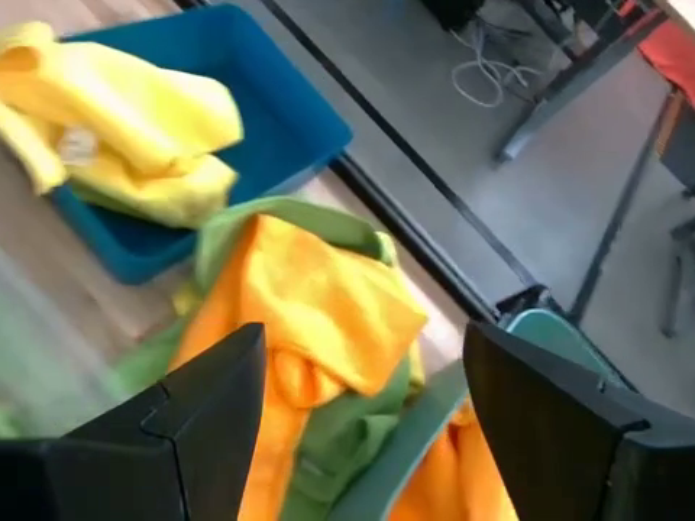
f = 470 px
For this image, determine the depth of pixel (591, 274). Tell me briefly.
In this image, the depth of pixel (591, 274) is roughly 2463 millimeters.
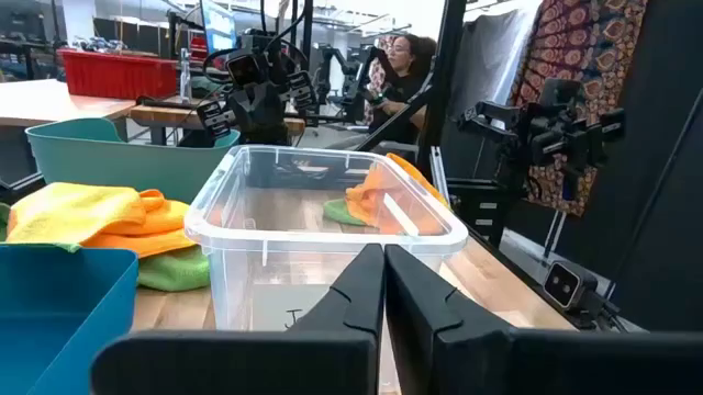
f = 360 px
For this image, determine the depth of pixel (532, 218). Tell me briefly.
In this image, the depth of pixel (532, 218) is roughly 3131 millimeters.
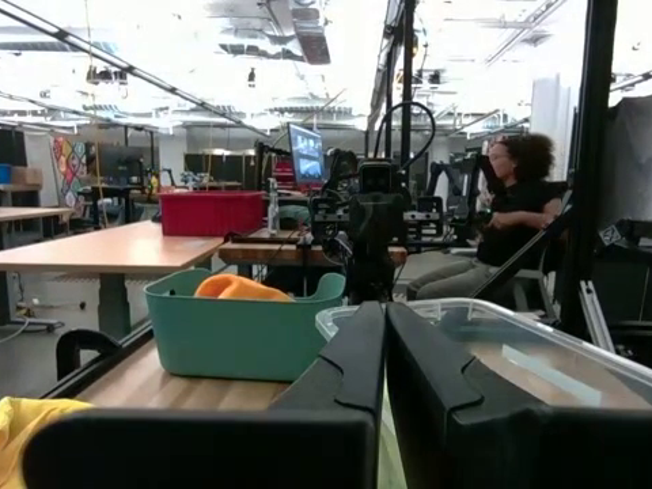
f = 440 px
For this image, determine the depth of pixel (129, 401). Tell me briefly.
In this image, the depth of pixel (129, 401) is roughly 550 millimeters.
